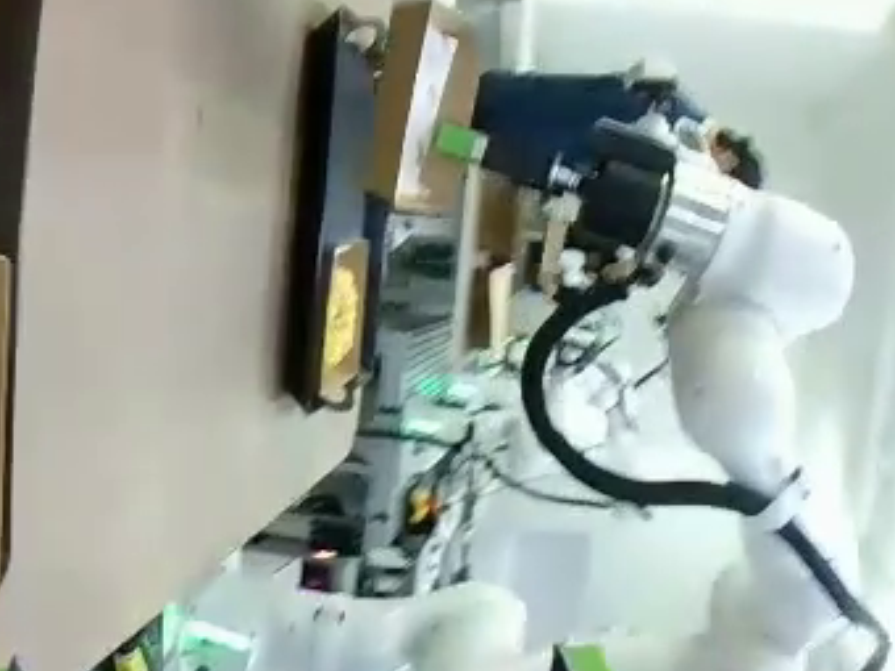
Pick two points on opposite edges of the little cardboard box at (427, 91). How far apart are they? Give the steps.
Actual size ~ 14.9 cm
Edge pixels: (410, 208), (440, 5)
Size in the image = sqrt((440 - 410)**2 + (208 - 5)**2) = 205 px
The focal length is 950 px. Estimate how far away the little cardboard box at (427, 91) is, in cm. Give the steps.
Depth = focal length * actual size / size in the image = 950 * 14.9 / 205 = 69.0 cm
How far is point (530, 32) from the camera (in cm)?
421.9
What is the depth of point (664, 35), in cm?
416.8
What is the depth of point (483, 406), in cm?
304.5
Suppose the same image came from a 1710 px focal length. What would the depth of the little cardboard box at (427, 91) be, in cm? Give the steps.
Depth = focal length * actual size / size in the image = 1710 * 14.9 / 205 = 124.3 cm
